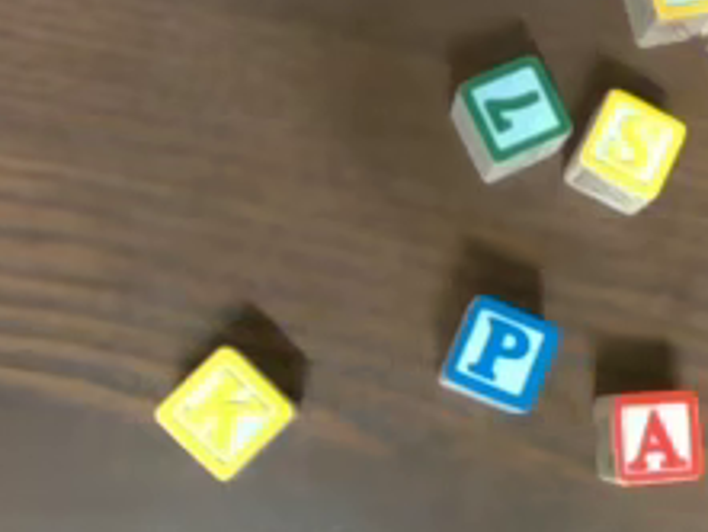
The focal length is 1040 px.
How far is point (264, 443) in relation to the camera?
33.4cm

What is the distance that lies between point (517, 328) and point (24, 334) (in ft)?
0.524

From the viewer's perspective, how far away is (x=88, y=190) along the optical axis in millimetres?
376

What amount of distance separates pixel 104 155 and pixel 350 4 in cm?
9.9

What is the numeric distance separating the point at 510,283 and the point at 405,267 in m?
0.038

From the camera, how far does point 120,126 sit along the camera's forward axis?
38.0 centimetres

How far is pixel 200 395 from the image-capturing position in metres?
0.336

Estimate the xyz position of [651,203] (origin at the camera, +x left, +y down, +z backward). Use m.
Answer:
(-0.110, -0.023, -0.373)

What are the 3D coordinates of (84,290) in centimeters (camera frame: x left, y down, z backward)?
(8.5, 0.8, -37.2)

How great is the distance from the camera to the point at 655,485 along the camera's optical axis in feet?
1.176

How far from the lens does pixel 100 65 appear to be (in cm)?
38.3

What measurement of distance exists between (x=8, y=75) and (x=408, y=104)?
5.19 inches

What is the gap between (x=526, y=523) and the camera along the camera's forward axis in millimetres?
358

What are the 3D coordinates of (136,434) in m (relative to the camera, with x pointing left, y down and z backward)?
(0.068, 0.055, -0.365)

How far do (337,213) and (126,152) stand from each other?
72 mm

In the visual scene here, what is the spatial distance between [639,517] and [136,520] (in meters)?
0.168

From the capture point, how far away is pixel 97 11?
0.386 metres

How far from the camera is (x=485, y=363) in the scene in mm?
336
